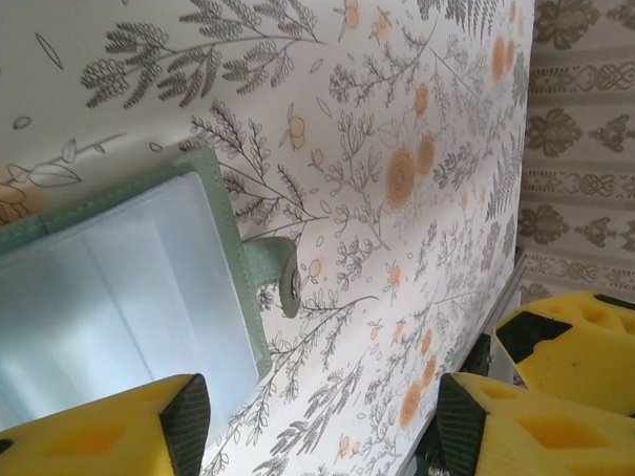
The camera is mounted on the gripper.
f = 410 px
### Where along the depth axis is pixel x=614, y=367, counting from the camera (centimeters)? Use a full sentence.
From where the picture was taken, pixel x=614, y=367 is about 12.9 cm away.

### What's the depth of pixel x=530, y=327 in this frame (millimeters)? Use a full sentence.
Pixel x=530, y=327 is at a depth of 136 mm.

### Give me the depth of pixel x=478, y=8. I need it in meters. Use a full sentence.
From the lens, pixel x=478, y=8 is about 0.328 m away.

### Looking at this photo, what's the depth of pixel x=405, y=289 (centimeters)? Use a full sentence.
From the lens, pixel x=405, y=289 is about 30.1 cm away.

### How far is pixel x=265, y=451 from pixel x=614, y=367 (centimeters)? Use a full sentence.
Pixel x=265, y=451 and pixel x=614, y=367 sit about 15.2 cm from each other.

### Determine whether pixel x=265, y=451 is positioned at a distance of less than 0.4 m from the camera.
yes

